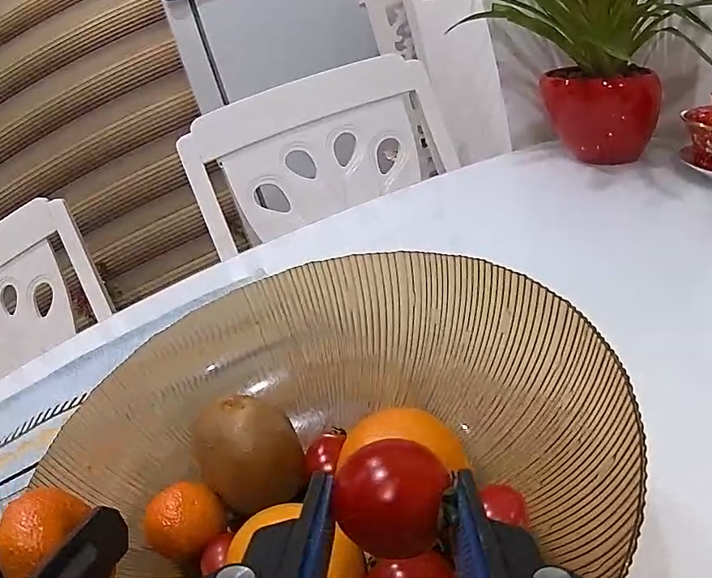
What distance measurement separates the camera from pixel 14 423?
395 millimetres

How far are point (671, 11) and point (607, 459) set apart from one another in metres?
0.56

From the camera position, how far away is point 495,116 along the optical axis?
671mm

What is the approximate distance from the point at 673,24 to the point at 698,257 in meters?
0.34

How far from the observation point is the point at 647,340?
0.912 ft

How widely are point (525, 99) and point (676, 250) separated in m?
0.37

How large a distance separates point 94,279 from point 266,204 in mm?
280

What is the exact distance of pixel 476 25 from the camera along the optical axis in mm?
610

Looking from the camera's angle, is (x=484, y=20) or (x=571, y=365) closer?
(x=571, y=365)

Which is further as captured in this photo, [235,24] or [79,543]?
[235,24]

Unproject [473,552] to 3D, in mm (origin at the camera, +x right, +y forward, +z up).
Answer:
(22, 81, -48)

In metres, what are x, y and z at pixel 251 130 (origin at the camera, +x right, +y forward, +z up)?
(-0.141, 0.647, 0.217)

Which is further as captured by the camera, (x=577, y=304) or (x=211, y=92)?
(x=211, y=92)

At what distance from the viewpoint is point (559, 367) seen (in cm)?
18.6

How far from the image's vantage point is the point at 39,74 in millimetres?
1369

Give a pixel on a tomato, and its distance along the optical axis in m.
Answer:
(392, 496), 0.100 m

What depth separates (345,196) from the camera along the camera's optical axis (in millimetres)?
696

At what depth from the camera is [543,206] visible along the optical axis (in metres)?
0.48
